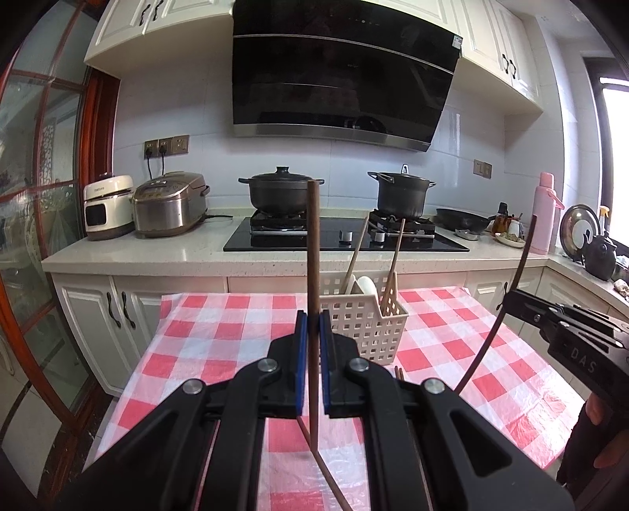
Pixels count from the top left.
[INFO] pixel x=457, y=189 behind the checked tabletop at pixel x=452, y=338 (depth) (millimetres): 767
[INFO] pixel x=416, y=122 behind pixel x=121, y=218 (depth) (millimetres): 183
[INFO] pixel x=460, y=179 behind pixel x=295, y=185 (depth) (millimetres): 448
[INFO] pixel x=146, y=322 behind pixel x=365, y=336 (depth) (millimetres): 265
